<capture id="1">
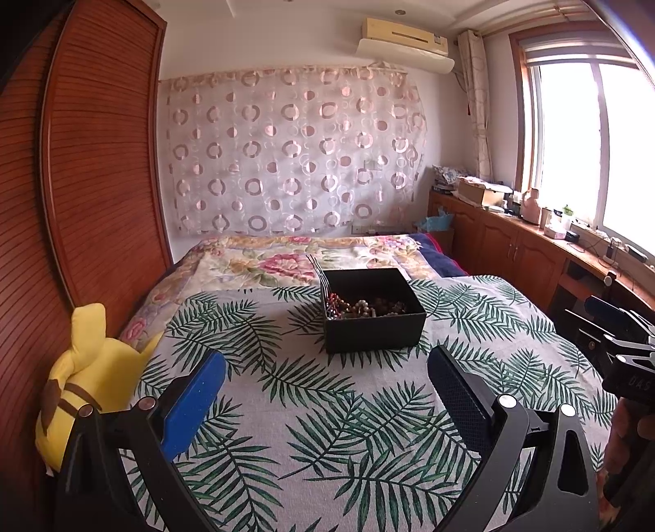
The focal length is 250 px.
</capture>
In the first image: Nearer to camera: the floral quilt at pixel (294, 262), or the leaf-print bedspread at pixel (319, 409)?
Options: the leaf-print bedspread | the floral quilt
the leaf-print bedspread
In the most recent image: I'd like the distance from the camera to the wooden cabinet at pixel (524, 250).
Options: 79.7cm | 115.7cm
115.7cm
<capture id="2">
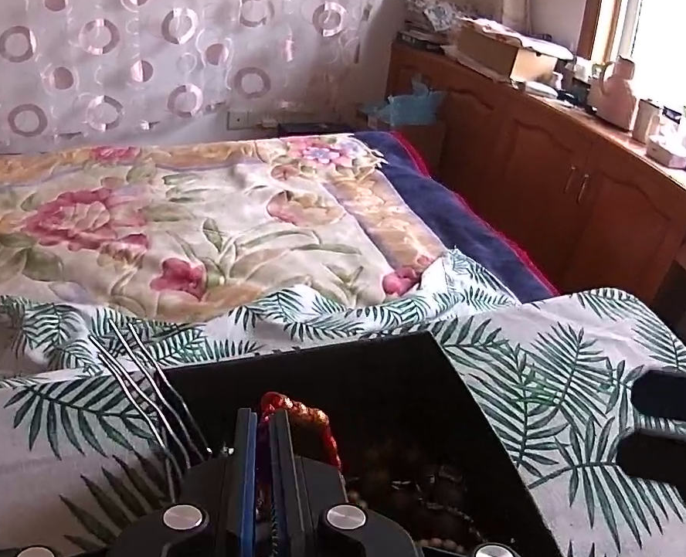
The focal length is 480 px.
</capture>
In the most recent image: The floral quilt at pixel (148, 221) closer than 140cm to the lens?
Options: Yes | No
Yes
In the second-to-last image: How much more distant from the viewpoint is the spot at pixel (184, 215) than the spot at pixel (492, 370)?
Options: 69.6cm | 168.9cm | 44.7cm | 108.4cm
168.9cm
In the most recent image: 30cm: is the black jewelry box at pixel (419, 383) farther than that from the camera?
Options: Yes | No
No
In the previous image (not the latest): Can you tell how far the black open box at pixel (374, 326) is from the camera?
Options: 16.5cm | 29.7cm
29.7cm
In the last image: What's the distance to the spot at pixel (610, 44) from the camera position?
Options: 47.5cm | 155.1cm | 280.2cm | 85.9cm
155.1cm
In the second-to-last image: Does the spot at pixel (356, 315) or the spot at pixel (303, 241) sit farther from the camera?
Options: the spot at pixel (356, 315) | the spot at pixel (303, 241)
the spot at pixel (303, 241)
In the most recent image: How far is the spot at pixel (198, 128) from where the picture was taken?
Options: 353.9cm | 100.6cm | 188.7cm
188.7cm
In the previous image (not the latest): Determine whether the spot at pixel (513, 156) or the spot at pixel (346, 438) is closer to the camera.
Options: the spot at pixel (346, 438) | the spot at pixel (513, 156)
the spot at pixel (346, 438)
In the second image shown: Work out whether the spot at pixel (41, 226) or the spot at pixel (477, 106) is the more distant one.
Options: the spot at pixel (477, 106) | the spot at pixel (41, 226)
the spot at pixel (477, 106)
